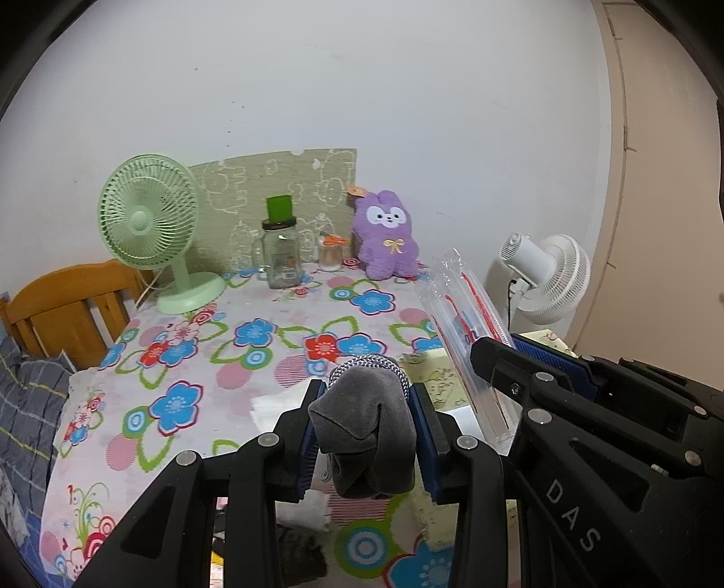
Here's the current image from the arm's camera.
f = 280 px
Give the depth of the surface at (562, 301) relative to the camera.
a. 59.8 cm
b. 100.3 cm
a.
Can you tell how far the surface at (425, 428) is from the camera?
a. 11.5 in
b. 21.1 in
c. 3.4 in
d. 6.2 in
c.
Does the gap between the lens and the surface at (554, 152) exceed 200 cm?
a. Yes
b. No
b.
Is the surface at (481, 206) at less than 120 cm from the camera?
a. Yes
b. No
a.
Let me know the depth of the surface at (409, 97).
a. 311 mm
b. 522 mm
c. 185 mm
b.
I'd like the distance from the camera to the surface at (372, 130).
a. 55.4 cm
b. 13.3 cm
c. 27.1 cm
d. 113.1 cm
a.
